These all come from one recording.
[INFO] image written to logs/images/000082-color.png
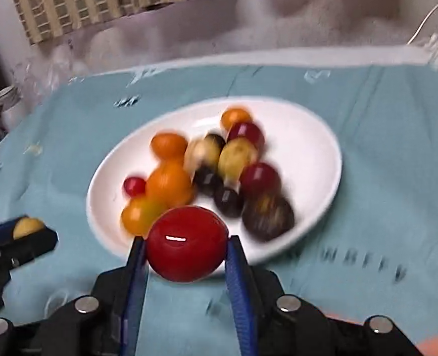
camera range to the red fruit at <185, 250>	11.0 centimetres
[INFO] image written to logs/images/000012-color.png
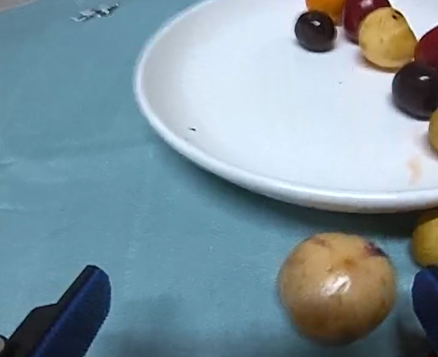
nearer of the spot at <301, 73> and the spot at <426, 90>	the spot at <426, 90>
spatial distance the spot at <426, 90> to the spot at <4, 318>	23.5 centimetres
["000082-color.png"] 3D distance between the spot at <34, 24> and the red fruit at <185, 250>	140.3 centimetres
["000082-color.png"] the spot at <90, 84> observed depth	66.3 centimetres
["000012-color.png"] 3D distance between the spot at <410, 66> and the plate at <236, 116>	10.1 centimetres
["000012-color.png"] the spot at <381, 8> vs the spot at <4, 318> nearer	the spot at <4, 318>
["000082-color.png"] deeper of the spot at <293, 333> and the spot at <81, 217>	the spot at <81, 217>
